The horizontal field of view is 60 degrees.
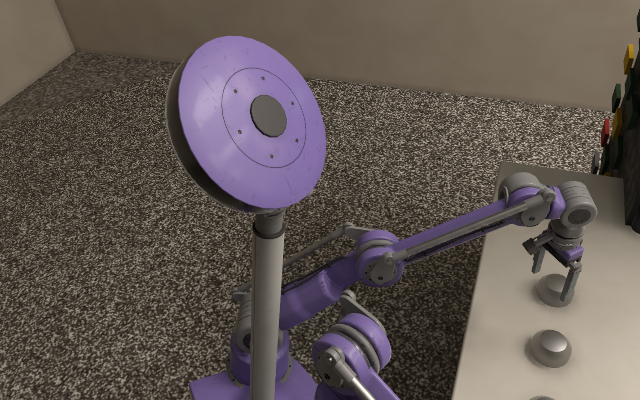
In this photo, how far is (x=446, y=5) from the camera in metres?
3.233

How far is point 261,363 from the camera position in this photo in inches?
42.15

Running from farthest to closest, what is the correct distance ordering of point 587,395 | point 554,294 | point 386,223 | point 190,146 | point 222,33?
point 222,33
point 386,223
point 554,294
point 587,395
point 190,146

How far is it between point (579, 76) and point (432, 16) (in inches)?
36.53

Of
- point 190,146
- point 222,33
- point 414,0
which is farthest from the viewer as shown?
point 222,33

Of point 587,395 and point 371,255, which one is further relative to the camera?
point 587,395

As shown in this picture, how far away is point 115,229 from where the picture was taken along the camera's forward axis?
2.924 m

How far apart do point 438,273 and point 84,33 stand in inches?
136.80

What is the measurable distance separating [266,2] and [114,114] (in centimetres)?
128.0

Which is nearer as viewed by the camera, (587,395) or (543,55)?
(587,395)

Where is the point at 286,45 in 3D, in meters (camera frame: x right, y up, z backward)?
(-0.230, 1.063, -3.803)

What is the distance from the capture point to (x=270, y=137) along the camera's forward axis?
2.400 feet

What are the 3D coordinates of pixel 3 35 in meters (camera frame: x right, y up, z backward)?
(-2.242, 1.165, -3.916)

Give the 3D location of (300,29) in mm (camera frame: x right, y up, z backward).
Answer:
(-130, 1135, -3681)

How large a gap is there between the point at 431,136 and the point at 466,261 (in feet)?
3.229

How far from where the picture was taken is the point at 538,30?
3144mm

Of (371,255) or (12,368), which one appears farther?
(12,368)

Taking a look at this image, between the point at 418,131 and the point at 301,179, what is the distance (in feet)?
8.763

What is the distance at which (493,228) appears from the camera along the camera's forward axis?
1.081 meters

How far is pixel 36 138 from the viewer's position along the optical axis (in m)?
3.641

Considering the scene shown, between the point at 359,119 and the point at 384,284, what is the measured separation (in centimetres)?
240.9

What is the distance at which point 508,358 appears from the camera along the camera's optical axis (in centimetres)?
132.1

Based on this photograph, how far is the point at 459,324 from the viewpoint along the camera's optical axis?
2.311 metres
